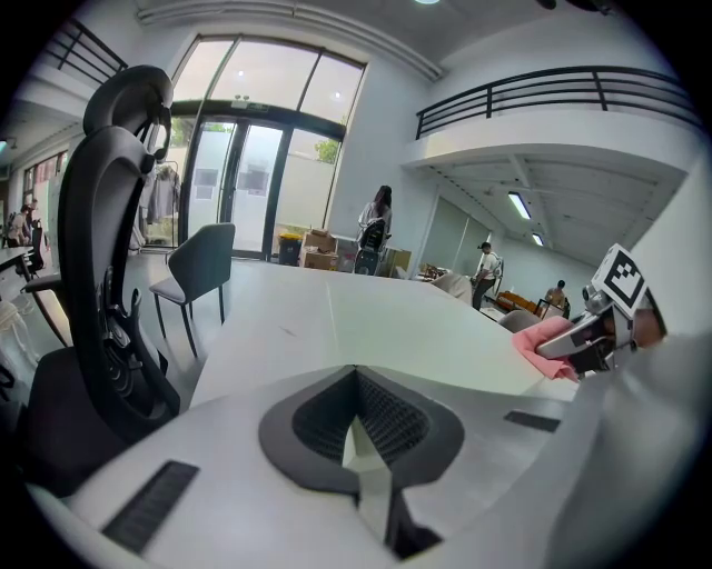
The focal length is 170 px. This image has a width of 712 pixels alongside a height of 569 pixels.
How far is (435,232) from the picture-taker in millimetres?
3931

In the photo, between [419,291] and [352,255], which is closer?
[419,291]

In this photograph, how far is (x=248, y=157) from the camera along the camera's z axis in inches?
83.26

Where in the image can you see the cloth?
(544, 339)

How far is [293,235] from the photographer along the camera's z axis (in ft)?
9.083

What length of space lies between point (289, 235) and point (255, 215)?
725 mm

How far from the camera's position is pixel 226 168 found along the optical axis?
2000mm

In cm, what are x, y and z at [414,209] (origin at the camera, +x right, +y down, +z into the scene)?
(131.3, -164.8, 338.4)

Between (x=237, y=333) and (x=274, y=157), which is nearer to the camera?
(x=237, y=333)

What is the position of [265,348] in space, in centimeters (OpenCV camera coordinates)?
(-10.7, 7.7, 18.3)

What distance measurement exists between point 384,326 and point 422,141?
3.459 metres

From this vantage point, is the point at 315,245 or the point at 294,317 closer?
the point at 294,317

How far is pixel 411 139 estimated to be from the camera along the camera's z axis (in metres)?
2.696

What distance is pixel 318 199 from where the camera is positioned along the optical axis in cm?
285.8

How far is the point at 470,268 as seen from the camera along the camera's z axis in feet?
16.484

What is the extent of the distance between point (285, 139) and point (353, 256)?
7.747ft

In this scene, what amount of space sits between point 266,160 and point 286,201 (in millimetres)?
797

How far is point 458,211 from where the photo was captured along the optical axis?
3969 millimetres
